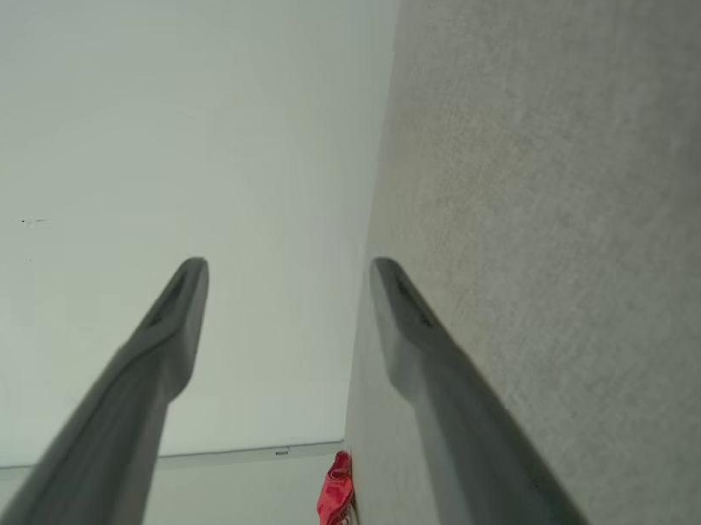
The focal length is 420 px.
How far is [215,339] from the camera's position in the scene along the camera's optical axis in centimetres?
83.9

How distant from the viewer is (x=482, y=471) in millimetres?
66

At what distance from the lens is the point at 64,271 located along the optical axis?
67.8cm

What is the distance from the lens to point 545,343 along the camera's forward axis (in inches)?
7.40

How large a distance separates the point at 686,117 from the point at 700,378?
7.3 cm

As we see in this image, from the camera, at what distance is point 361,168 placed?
0.668 metres

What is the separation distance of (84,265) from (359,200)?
49.4cm

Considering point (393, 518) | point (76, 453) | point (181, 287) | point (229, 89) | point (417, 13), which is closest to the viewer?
point (76, 453)

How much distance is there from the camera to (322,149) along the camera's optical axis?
63.6 centimetres

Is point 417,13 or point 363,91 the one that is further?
point 363,91

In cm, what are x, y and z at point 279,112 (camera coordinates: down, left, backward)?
(-21.8, 10.2, -58.9)

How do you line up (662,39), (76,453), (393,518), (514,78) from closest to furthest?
(76,453)
(662,39)
(514,78)
(393,518)

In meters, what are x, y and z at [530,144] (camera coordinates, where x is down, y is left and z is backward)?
(-0.050, -0.074, -0.185)

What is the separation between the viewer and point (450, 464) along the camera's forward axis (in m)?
0.070

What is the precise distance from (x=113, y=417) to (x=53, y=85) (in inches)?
24.79

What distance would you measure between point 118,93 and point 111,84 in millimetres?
14

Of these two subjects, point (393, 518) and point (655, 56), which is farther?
point (393, 518)

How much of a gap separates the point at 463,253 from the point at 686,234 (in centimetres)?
12.0

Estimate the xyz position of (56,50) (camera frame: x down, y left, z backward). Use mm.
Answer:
(-279, 382, -480)

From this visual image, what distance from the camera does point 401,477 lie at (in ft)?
1.270

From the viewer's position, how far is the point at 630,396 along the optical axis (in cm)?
15.3

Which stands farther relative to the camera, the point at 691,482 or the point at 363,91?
the point at 363,91

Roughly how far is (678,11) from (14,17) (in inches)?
25.62
